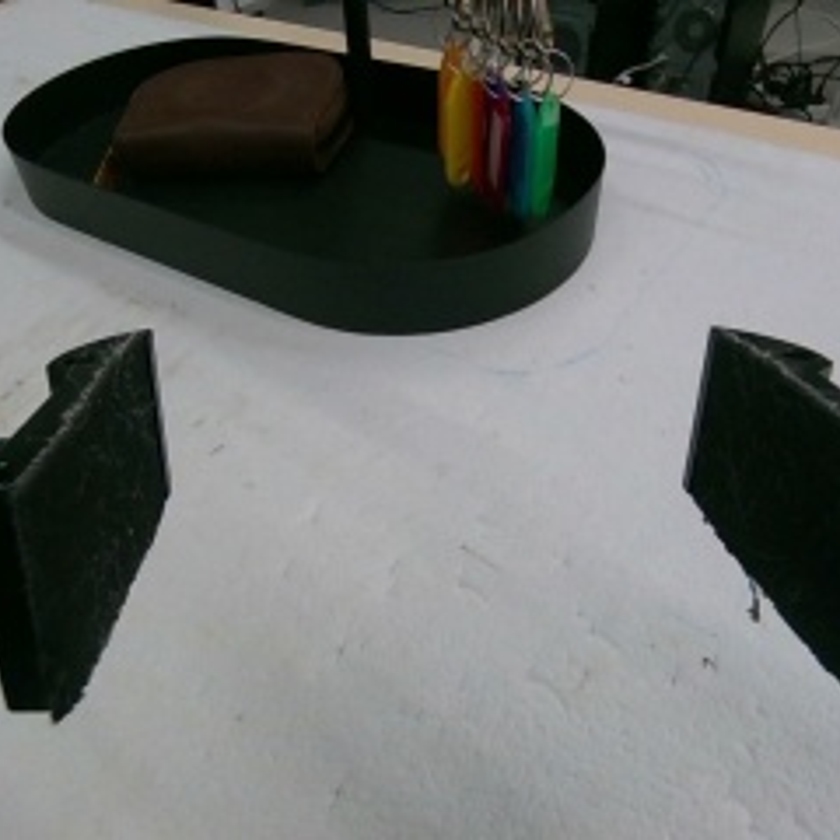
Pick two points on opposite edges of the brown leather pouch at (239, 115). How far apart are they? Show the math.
Actual span: about 10.8 cm
Opposite edges: (121, 122), (348, 110)
Apparent span = sqrt((348 - 121)^2 + (122 - 110)^2) = 227 px
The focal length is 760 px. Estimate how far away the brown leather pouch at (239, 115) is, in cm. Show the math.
Distance from the camera = focal length * actual span / apparent span = 760 * 10.8 / 227 = 36.2 cm
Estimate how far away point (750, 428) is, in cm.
9.8
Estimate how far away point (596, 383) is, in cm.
24.5
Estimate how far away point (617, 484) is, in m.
0.215
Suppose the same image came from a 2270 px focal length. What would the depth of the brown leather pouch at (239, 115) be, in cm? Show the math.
Distance from the camera = focal length * actual span / apparent span = 2270 * 10.8 / 227 = 108.0 cm
